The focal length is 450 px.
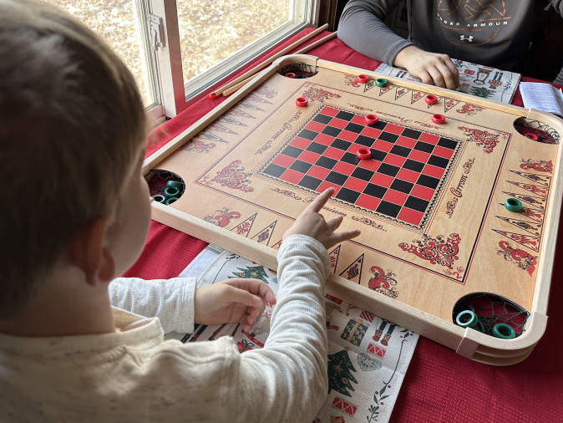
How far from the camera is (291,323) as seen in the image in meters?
0.66

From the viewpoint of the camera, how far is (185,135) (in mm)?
1130

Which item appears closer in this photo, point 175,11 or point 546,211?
point 546,211

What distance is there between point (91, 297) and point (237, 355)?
172 millimetres

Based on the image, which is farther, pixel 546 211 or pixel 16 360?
pixel 546 211

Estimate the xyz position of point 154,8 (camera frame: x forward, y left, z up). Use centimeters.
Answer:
(138, 39, 62)

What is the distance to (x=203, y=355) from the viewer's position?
507 mm

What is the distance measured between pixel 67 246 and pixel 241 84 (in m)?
1.08

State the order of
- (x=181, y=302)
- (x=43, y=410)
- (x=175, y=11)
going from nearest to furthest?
1. (x=43, y=410)
2. (x=181, y=302)
3. (x=175, y=11)

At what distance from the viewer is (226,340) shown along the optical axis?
0.53m

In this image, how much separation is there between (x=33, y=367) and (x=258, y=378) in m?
0.25

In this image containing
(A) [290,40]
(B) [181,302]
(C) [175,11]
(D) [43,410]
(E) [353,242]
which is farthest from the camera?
(A) [290,40]

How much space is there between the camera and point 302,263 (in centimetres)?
75

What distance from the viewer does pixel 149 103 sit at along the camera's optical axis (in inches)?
63.1

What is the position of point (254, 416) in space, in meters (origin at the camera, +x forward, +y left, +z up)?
(0.51, 0.03, -0.23)

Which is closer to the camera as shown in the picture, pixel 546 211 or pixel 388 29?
pixel 546 211

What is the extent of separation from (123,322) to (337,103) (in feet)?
2.93

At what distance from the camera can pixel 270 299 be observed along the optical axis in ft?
2.50

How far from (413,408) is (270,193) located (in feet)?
1.67

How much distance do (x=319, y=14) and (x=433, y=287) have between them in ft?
6.22

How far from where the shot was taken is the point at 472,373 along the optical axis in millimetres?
713

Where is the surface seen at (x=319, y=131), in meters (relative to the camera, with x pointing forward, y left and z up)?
(1.16, -0.10, 0.20)

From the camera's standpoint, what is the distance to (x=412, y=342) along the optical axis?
75 centimetres
